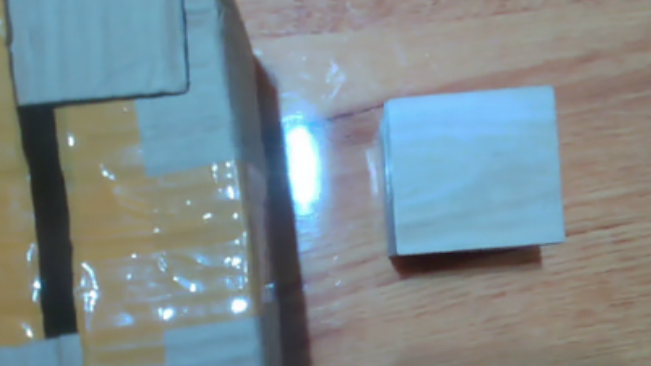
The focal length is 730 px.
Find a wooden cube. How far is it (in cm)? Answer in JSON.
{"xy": [472, 149], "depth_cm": 26.5}
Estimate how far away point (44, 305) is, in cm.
21.0
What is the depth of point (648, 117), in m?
0.32
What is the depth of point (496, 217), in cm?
26.5
